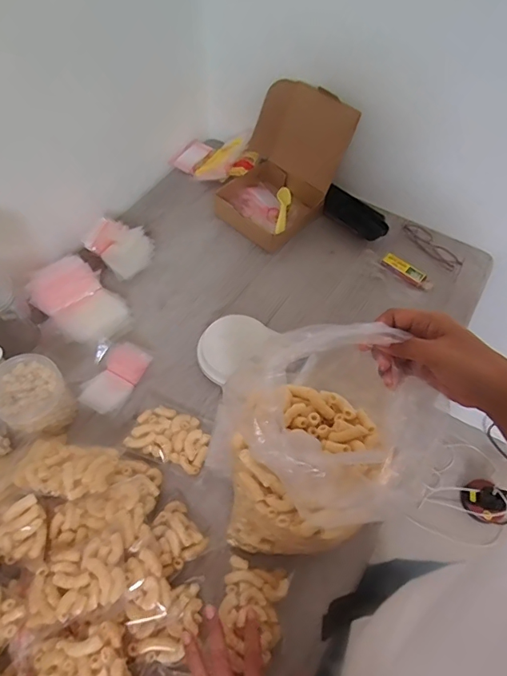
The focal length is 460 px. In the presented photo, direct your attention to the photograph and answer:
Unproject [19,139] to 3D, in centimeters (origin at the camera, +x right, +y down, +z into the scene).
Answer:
(-41.7, -35.4, 82.0)

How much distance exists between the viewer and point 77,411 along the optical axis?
0.683 m

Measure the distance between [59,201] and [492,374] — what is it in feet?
2.654

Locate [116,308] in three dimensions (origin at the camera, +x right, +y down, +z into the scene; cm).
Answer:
(-22.9, -4.9, 76.7)

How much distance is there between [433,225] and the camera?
0.967 metres

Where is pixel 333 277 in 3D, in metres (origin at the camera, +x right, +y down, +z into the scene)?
(0.148, -0.111, 0.845)

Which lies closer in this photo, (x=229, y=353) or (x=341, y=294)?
(x=229, y=353)

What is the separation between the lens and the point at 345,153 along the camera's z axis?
2.948 feet

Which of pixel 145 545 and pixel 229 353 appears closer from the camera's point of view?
pixel 145 545

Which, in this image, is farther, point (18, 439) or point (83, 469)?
point (18, 439)

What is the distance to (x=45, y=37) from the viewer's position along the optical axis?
2.515 feet

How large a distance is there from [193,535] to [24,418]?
0.898 ft

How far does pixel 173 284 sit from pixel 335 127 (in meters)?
0.415

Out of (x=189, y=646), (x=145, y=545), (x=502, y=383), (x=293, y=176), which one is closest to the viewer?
(x=502, y=383)

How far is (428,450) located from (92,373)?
0.511 m

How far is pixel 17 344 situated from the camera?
71.1cm

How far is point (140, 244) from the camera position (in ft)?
2.612

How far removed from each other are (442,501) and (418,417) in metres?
1.097

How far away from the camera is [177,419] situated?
2.192ft

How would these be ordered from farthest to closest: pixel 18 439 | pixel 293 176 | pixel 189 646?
pixel 293 176
pixel 18 439
pixel 189 646

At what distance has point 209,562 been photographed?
22.71 inches

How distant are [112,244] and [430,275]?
575mm

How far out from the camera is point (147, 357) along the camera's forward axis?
74.2 centimetres
